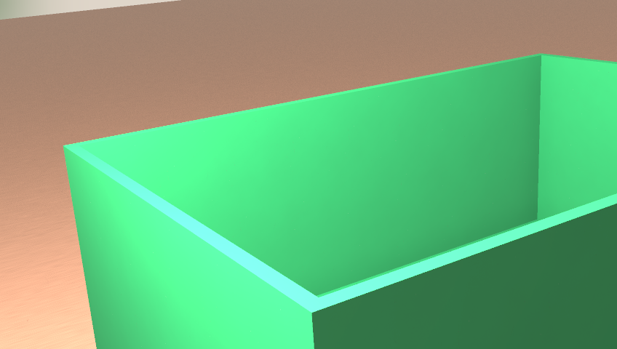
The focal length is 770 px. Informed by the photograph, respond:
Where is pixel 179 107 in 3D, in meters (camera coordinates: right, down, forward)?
(-0.314, -0.164, 1.881)

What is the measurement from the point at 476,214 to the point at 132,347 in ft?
1.616

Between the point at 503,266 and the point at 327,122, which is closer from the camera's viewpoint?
the point at 503,266

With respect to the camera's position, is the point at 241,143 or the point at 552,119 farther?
the point at 552,119

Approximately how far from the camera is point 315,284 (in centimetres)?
84.3

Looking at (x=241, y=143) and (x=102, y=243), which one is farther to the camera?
(x=241, y=143)

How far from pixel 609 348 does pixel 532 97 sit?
21.03 inches

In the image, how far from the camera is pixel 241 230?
2.548ft

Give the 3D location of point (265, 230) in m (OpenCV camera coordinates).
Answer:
(-0.044, 0.058, 0.793)

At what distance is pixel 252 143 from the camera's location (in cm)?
76.2

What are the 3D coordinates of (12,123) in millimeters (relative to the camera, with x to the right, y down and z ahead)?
(-698, -119, 1821)

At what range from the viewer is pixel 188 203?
738mm

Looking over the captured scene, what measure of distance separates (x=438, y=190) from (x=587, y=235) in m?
0.469

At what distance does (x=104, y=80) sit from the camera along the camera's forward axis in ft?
7.658

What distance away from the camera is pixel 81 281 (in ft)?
3.054

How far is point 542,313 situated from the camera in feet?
1.432

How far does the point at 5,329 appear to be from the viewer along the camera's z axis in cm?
82.6

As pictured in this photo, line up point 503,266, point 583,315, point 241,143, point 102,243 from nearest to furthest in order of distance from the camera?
point 503,266 → point 583,315 → point 102,243 → point 241,143

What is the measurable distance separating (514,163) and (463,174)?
0.087 m

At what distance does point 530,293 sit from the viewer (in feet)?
1.399

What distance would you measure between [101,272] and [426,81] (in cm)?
41.8

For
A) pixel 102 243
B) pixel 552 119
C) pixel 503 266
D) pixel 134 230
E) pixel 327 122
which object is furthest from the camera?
pixel 552 119
